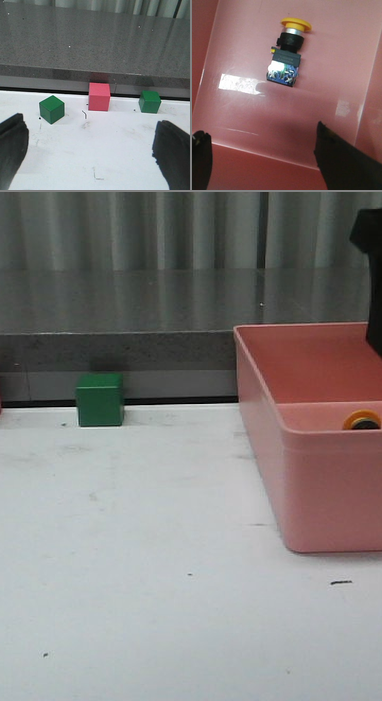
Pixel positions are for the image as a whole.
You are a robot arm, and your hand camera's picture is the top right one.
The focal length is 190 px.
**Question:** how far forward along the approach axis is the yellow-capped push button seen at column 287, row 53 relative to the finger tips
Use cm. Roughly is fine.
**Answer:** about 13 cm

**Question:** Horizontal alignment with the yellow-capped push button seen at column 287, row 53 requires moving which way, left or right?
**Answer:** right

